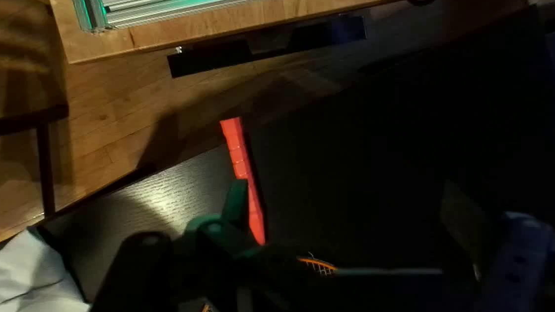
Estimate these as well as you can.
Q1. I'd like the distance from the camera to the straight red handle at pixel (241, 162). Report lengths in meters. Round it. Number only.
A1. 0.51

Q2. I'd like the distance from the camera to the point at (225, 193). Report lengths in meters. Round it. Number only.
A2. 0.55

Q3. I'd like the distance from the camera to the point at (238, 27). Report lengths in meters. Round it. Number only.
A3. 0.52

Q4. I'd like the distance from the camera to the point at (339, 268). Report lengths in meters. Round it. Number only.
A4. 0.58

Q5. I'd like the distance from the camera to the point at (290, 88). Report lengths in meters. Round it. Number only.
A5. 1.33

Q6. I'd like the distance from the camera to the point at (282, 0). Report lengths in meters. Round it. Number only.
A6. 0.51

